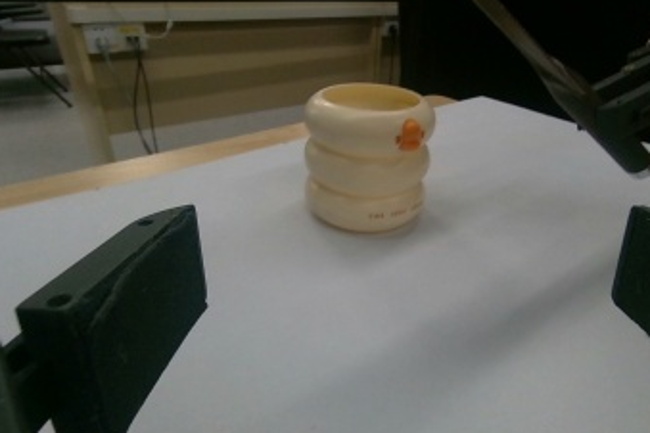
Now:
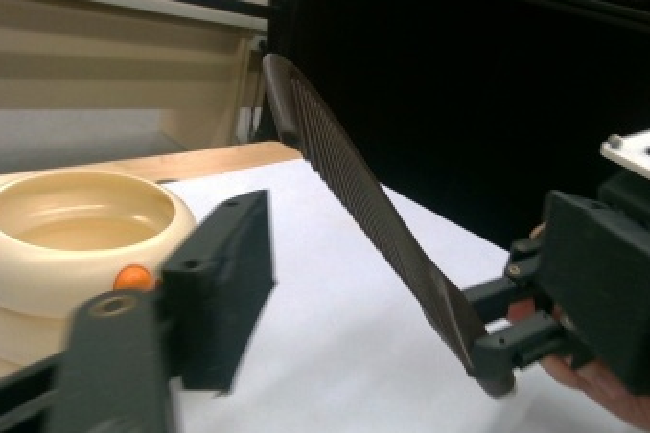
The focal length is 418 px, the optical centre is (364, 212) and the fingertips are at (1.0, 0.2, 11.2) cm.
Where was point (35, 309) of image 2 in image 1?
[356, 146]
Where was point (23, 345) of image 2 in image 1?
[347, 177]
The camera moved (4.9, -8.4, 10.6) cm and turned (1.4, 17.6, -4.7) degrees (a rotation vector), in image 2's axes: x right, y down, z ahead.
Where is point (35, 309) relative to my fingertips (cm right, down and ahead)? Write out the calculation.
In image 1: (356, 146)
Lens distortion: small
Without the rotation = (356, 146) rotated by (-1.4, -17.6, 4.7) degrees = (228, 147)
Disparity in x = 228 - 35 = 193 px
Pixels from centre = 228 - 364 = -136 px
Depth = (focal length · move right - pixels from centre · move ahead) / disparity = (418 · 4.9 - (-136) · 10.6) / 193 = (2048.2 - (-1441.6)) / 193 = 3489.8 / 193 = 18.1 cm
Right of the camera ≈ -14.4 cm
Down from the camera ≈ 4.2 cm
Offset = (right, down, depth) - fingertips = (-14.4, 4.2, 18.1) - (1.0, 0.2, 11.2) = (-15.4, 4.0, 6.9) cm
Between the fingers? no
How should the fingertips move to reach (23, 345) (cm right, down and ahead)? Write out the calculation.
In image 1: (347, 177)
Lens distortion: small
Without the rotation = (347, 177) rotated by (-1.4, -17.6, 4.7) degrees = (216, 179)
Disparity in x = 216 - 23 = 193 px
Pixels from centre = 216 - 364 = -148 px
Depth = (focal length · move right - pixels from centre · move ahead) / disparity = (418 · 4.9 - (-148) · 10.6) / 193 = (2048.2 - (-1568.8)) / 193 = 3617 / 193 = 18.7 cm
Right of the camera ≈ -15.4 cm
Down from the camera ≈ 6.1 cm
Offset = (right, down, depth) - fingertips = (-15.4, 6.1, 18.7) - (1.0, 0.2, 11.2) = (-16.4, 5.9, 7.5) cm
Between the fingers? no
